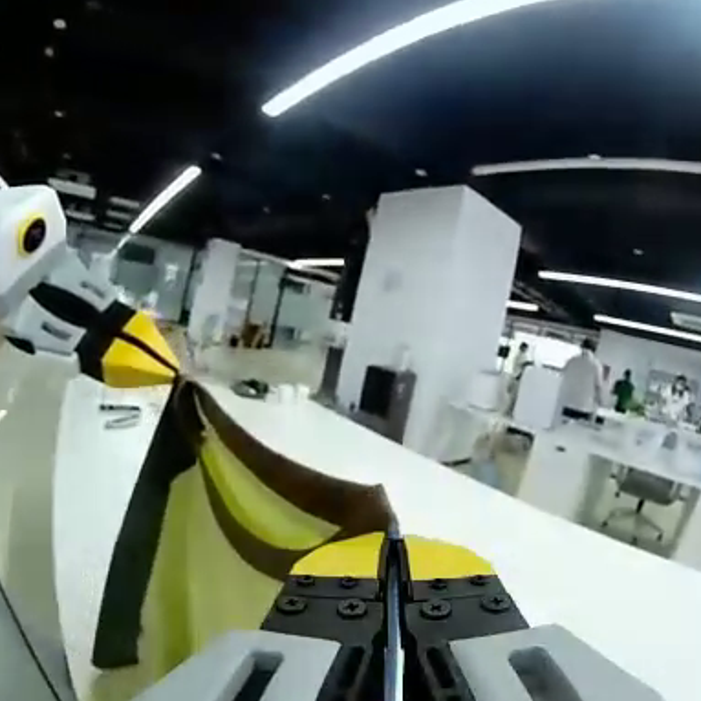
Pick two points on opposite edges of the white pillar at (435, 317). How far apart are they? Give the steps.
Physical size ≈ 141.6 cm
Edge pixels: (355, 301), (501, 331)
Apparent size = √((501 - 355)² + (331 - 301)²) = 149 px
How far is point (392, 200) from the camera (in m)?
3.507
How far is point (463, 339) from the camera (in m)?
3.305
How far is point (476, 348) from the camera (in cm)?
347.7
